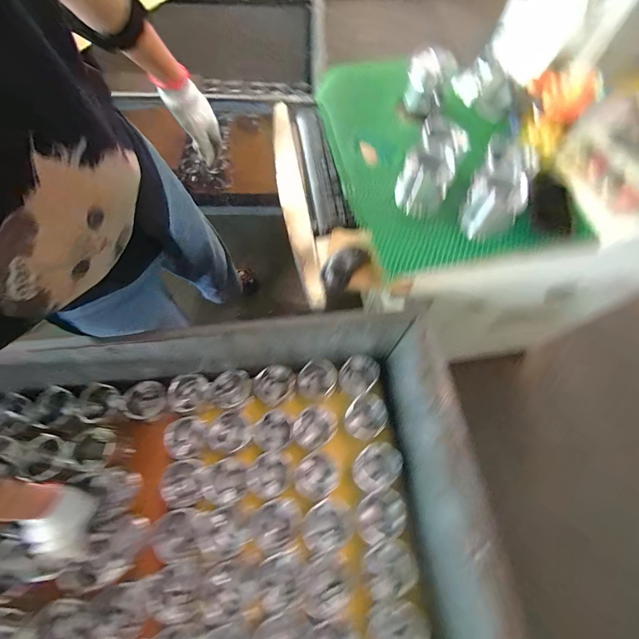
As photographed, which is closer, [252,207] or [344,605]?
[344,605]

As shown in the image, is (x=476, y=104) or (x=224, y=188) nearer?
(x=476, y=104)

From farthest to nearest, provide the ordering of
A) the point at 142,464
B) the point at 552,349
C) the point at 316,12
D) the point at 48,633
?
the point at 552,349 > the point at 316,12 > the point at 142,464 > the point at 48,633

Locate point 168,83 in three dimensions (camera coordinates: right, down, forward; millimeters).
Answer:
(-221, -346, 449)

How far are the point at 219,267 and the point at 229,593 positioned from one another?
0.732m

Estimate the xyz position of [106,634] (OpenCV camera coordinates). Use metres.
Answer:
(-0.380, 0.561, 0.545)

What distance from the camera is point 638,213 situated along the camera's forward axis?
56.3 cm

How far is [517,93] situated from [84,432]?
4.207 feet

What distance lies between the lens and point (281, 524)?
0.655 m

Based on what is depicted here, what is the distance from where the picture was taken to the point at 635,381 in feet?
5.574

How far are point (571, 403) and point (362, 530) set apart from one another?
1.904 meters

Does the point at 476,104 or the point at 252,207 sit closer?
the point at 476,104

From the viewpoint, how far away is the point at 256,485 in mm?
669

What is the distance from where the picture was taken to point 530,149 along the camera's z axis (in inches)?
23.25

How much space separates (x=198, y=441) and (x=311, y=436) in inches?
10.48

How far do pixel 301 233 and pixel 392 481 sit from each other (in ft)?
1.874

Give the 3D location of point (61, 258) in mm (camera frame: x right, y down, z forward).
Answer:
(-210, -49, 249)

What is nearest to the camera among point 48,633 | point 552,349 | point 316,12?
point 48,633

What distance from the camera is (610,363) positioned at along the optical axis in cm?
178.1

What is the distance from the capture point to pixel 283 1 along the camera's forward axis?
1.254 metres

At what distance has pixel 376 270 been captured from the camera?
595mm

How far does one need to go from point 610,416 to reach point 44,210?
8.143 ft

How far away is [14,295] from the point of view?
232mm
